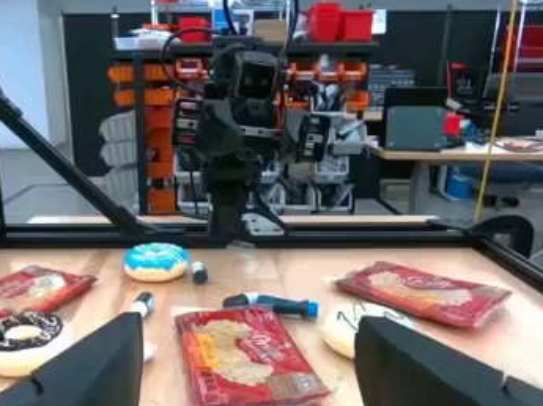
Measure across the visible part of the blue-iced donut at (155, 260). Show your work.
Physical size ≈ 7.9 cm
Edges: (125, 262), (188, 262)
Size in pixels = 188 − 125 = 63 px
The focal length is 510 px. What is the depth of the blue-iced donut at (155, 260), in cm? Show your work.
Depth = focal length × physical size ÷ size in pixels = 510 × 7.9 ÷ 63 = 64.0 cm
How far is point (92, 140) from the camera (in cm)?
387.2
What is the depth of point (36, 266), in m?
0.65
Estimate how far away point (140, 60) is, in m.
2.49
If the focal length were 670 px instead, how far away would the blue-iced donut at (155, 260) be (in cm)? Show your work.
Depth = focal length × physical size ÷ size in pixels = 670 × 7.9 ÷ 63 = 84.0 cm
